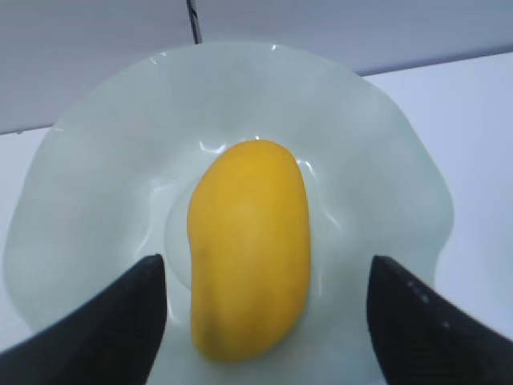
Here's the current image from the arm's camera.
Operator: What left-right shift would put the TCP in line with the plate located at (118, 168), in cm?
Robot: 8.5 centimeters left
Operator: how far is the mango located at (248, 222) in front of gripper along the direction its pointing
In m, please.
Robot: About 0.071 meters
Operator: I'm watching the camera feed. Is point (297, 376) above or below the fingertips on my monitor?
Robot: Below
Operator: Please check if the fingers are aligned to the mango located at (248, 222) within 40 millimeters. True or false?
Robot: True
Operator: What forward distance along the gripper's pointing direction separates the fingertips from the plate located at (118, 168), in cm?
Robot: About 11.9 centimeters
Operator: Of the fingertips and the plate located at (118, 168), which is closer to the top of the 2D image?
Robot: The plate located at (118, 168)
